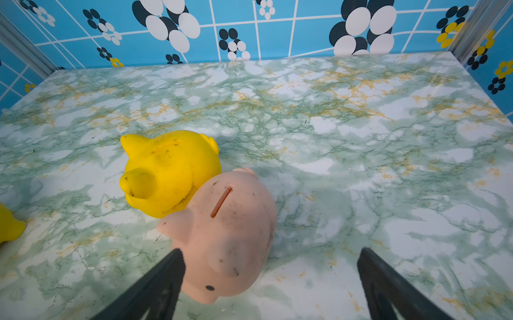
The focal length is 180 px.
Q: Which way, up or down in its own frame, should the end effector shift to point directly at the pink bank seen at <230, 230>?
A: down
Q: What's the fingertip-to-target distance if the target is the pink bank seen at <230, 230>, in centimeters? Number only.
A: 6.3
